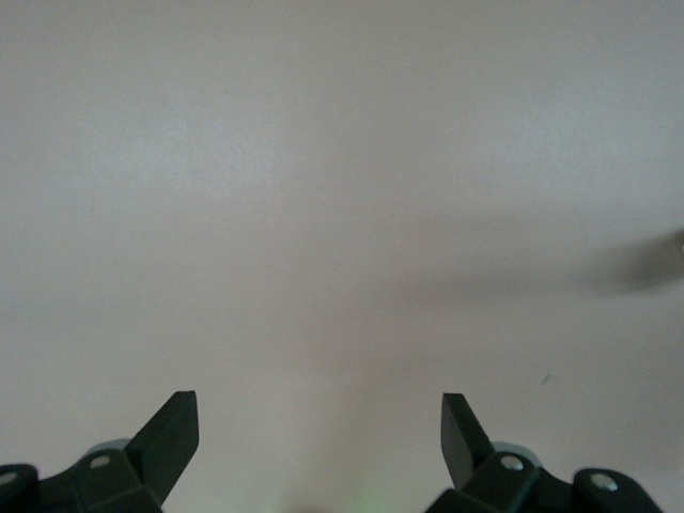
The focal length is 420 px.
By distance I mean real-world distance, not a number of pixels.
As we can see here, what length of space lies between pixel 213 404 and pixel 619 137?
733 mm

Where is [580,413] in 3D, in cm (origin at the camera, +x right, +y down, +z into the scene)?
(38.6, 24.9, 67.3)

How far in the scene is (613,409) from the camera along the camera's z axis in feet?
2.207

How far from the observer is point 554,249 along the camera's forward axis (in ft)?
2.032

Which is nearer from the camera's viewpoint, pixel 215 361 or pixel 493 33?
pixel 493 33

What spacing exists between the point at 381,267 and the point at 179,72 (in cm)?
39.4

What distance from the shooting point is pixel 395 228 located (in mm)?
610

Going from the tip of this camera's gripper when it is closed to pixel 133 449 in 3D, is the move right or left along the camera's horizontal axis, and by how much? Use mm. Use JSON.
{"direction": "left", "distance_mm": 49}

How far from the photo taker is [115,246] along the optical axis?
0.610 m

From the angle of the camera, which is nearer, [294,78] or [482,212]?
[294,78]

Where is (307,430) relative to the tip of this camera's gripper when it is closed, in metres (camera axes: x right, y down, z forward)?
(-0.052, 0.212, 0.507)

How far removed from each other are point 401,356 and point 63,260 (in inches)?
20.90

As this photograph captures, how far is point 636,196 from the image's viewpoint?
1.989ft

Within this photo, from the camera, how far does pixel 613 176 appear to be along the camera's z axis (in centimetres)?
60.0

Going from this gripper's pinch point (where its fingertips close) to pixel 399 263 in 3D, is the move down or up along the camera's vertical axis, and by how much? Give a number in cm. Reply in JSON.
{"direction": "up", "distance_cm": 5.9}

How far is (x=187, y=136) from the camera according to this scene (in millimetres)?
582

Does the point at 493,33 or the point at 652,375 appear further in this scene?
the point at 652,375

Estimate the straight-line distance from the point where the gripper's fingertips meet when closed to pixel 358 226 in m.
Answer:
0.459

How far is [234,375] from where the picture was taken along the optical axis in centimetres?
65.1

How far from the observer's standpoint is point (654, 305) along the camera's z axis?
0.639m

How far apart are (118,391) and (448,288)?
1.786 feet

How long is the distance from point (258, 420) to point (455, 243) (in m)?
0.420

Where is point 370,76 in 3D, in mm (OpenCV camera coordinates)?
(34, -255, 569)

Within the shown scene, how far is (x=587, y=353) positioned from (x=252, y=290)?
21.04 inches

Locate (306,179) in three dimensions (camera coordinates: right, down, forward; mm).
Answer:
(-56, -118, 595)
